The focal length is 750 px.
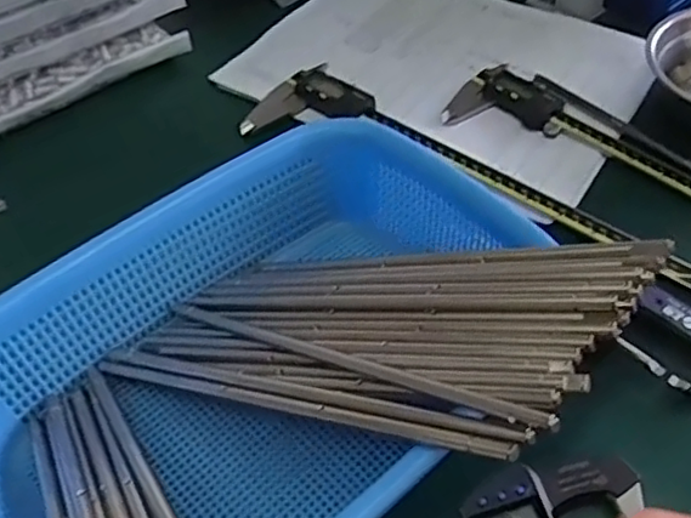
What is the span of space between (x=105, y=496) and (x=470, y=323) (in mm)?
182

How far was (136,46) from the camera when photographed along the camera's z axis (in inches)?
23.67

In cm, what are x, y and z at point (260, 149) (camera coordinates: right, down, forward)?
(-4.8, -6.4, 45.6)

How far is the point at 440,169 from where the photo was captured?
0.420 m

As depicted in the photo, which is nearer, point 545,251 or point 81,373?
point 545,251

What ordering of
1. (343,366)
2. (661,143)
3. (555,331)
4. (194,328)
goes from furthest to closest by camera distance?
(661,143) > (194,328) > (343,366) > (555,331)

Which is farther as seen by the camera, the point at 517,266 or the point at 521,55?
the point at 521,55

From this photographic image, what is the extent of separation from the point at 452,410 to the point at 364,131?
19.1 centimetres

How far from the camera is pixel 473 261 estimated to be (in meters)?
0.383

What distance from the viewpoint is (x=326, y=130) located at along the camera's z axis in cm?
44.9

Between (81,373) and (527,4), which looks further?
(527,4)

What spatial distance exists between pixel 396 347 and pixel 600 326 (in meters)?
0.098

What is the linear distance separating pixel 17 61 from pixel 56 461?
12.08 inches

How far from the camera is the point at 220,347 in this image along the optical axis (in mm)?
404

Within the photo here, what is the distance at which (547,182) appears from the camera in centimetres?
49.8

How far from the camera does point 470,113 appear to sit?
0.548 m

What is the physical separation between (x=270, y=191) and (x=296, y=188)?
0.052 feet

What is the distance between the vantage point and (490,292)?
362 mm

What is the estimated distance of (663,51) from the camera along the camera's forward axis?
0.499 meters

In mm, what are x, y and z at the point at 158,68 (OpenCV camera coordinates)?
(-145, -152, 632)

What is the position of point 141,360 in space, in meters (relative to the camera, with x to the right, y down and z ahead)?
(-0.107, 0.055, 0.421)

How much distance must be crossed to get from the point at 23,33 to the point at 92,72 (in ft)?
0.175

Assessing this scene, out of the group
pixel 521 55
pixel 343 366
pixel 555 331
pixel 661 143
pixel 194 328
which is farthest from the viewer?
pixel 521 55
